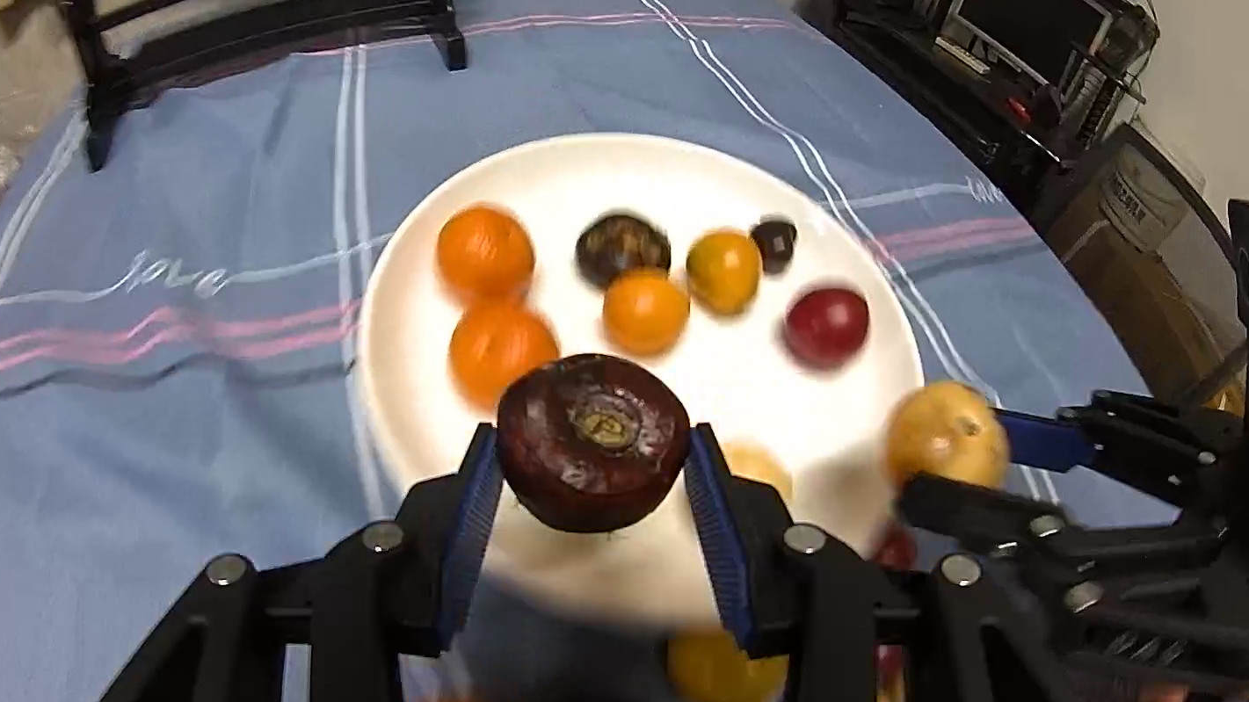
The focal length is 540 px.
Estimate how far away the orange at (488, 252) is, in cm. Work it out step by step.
Real span ≈ 4.2 cm
Opposite edges: (437, 258), (533, 247)
Span in the image = sqrt((533 - 437)^2 + (258 - 247)^2) = 97 px
Depth = focal length * real span / span in the image = 540 * 4.2 / 97 = 23.4 cm
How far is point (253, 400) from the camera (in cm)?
19.8
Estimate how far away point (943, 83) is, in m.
0.894
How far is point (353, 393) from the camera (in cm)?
22.0
